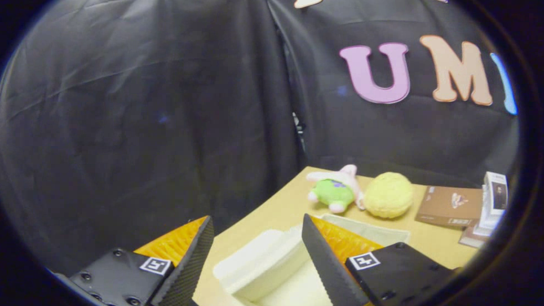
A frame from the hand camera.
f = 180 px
Give an estimate of the distance between the wooden table seen at x=282, y=205 and the pink-and-green plush toy seen at x=337, y=188. Answer in centimeters. Number only.
Answer:
22.4
Pick the nearer of the point at x=236, y=165 and the yellow plush ball seen at x=388, y=195.
Answer:
yellow plush ball seen at x=388, y=195
is the cream-white storage box seen at x=276, y=274 further away than 10 cm from cam
(yes/no)
Answer:
Yes.
What distance separates the yellow plush ball seen at x=388, y=195 from the cream-white storage box seen at x=276, y=274 in centimeters? Number only.
Answer:
38.3
Is the pink-and-green plush toy seen at x=337, y=188 farther from the camera than the wooden table seen at x=282, y=205? (yes/no)
Answer:
No.
the point at x=213, y=191 vs the point at x=357, y=92, which is further away
Answer:
point at x=357, y=92
Tell me how far it is between the point at x=357, y=92 and the point at x=120, y=159. Answer in centimeters. Number only.
Answer:
98.0
